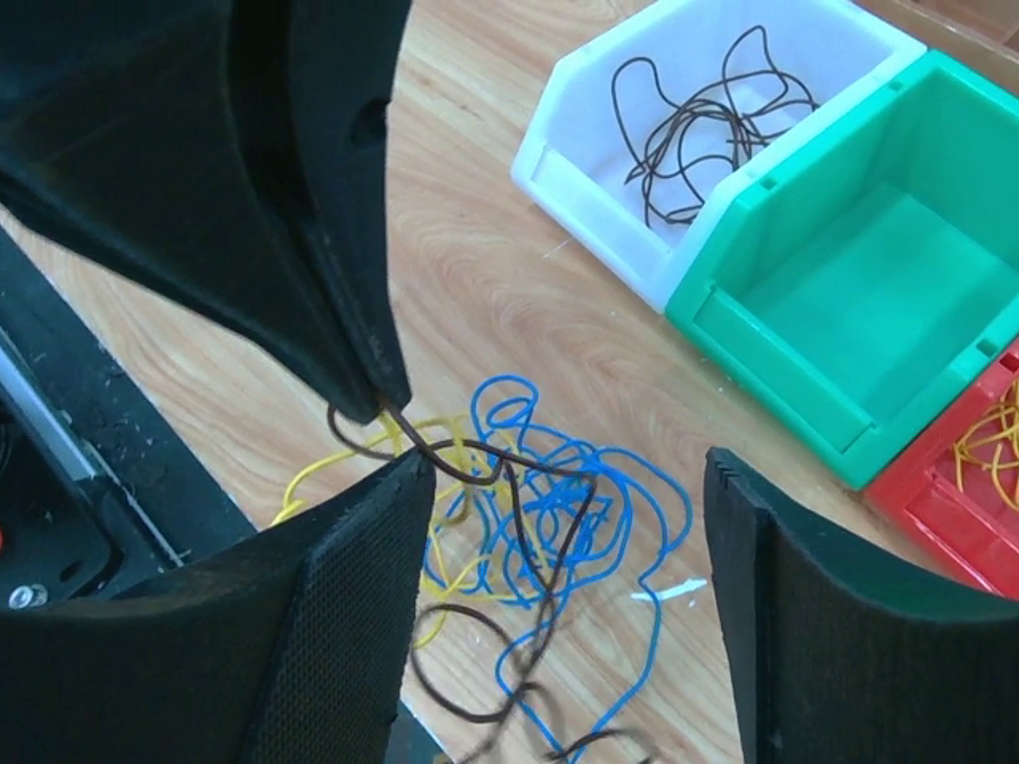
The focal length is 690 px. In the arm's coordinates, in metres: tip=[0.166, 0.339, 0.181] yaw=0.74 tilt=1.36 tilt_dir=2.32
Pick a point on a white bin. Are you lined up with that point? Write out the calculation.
White bin: pixel (836, 46)
Where the gripper would land, going straight down: (601, 607)
Error right in the image ≈ 0.126 m
Error up in the image ≈ 0.275 m
Image right, in the arm's axes = (cos(yaw), sin(yaw)) = (cos(0.74), sin(0.74)) = (0.738, 0.674)
Image up, in the arm's axes = (-sin(yaw), cos(yaw)) = (-0.674, 0.738)
Move = error right · image right + error up · image up = 0.126 · (0.738, 0.674) + 0.275 · (-0.674, 0.738) = (-0.092, 0.288) m
New position = tip + move = (0.166, 0.339) + (-0.092, 0.288) = (0.074, 0.627) m
Length of the move = √((-0.092)² + 0.288²) = 0.302 m
Lined up (within 0.02 m)? 0.302 ≥ 0.02, so no
